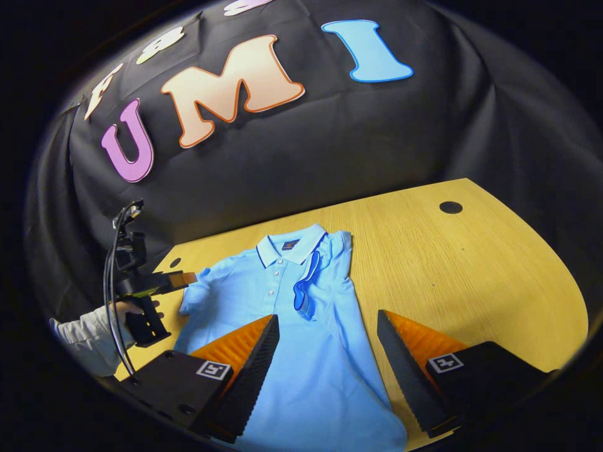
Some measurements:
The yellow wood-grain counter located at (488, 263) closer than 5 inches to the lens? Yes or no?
no
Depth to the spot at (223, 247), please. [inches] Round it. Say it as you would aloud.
twenty-two inches
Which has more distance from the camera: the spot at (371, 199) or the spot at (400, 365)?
the spot at (371, 199)
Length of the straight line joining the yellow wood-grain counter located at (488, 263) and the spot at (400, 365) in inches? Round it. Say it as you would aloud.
eleven inches
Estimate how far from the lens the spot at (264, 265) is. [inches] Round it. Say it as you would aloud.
seventeen inches
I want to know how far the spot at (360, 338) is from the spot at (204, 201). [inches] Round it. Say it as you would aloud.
twenty-three inches
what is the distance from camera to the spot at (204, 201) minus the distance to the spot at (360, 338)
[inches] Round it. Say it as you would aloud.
fourteen inches
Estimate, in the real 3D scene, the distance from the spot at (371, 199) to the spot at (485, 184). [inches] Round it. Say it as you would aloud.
eighteen inches
